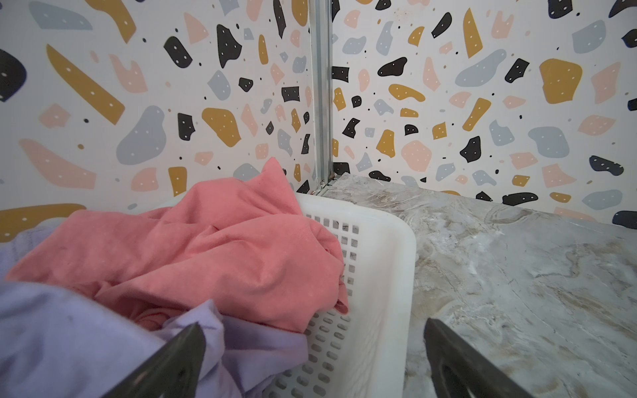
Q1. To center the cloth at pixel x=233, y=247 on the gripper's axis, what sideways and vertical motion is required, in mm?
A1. 67 mm to the left, 25 mm down

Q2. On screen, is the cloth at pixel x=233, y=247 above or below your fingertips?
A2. above

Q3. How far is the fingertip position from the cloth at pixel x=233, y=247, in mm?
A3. 118 mm

